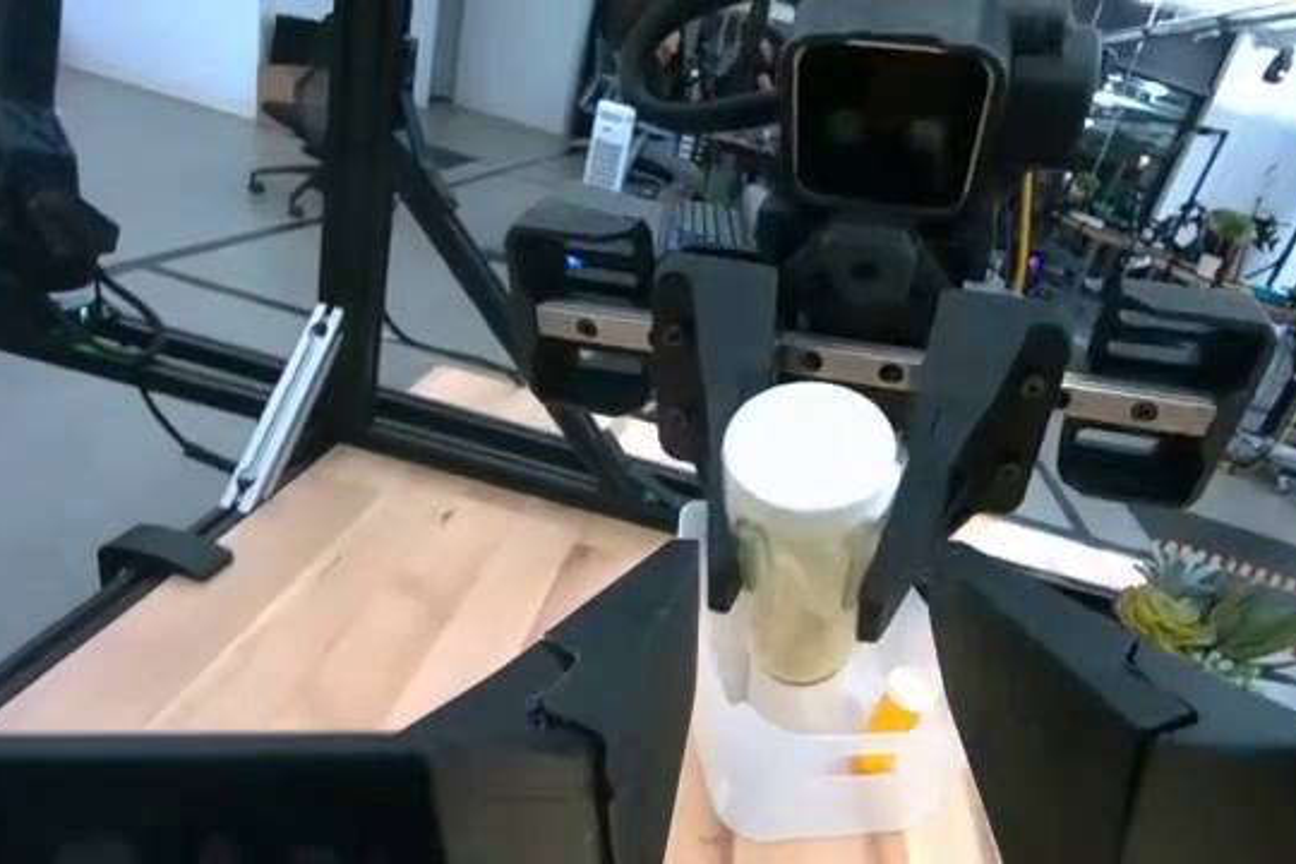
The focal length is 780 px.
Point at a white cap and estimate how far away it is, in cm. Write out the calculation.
Position in the image: (812, 447)
Edge pixels: (723, 456), (898, 456)
Size in pixels = 898 - 723 = 175 px
Physical size ≈ 2.7 cm
Depth = focal length · physical size / size in pixels = 780 · 2.7 / 175 = 12.0 cm
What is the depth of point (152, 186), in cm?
338.1
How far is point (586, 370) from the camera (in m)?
0.227
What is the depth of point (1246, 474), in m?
4.060
